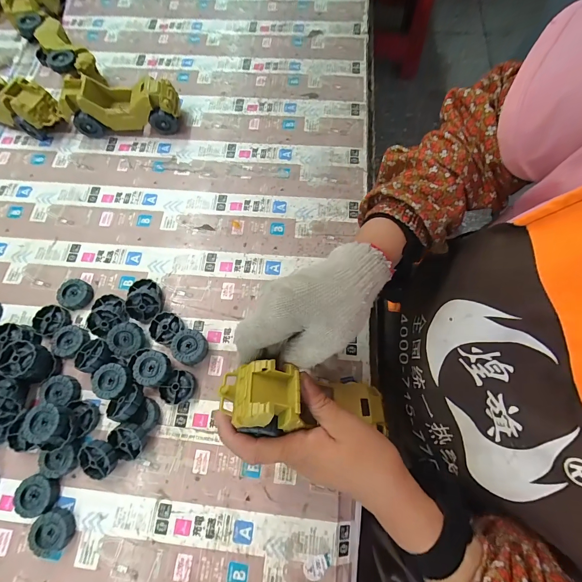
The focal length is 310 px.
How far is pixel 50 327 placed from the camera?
37.9cm

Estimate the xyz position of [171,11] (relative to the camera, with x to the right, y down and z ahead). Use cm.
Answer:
(-22.6, -52.9, 58.5)

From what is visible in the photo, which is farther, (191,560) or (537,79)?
(191,560)

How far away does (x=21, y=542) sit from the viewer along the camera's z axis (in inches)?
12.44

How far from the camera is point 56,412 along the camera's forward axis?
31.9 centimetres

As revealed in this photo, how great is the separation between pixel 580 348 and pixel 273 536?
31.7 centimetres

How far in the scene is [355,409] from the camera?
30.2 cm

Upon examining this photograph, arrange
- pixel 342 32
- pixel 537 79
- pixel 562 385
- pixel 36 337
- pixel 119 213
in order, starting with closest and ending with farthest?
pixel 562 385
pixel 537 79
pixel 36 337
pixel 119 213
pixel 342 32

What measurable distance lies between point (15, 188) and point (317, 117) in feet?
1.52

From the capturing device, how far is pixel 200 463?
334 mm

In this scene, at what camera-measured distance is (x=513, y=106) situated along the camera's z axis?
0.26 metres

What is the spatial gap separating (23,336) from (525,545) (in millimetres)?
539

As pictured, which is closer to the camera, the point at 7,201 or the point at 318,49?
the point at 7,201

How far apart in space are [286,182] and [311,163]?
49 millimetres

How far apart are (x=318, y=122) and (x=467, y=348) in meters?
0.39

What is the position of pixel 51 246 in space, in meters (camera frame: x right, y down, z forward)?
(-0.329, -0.062, 0.425)

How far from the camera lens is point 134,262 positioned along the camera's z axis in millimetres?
417

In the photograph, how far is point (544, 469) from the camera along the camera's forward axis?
0.691 ft

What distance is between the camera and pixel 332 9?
51.0 centimetres

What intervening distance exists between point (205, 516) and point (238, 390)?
6.39 inches

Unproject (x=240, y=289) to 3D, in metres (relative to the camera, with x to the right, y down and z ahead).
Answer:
(-0.065, -0.002, 0.403)

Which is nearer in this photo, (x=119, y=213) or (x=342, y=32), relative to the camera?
(x=119, y=213)

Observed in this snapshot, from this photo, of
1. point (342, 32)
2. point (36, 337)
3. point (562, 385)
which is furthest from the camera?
point (342, 32)
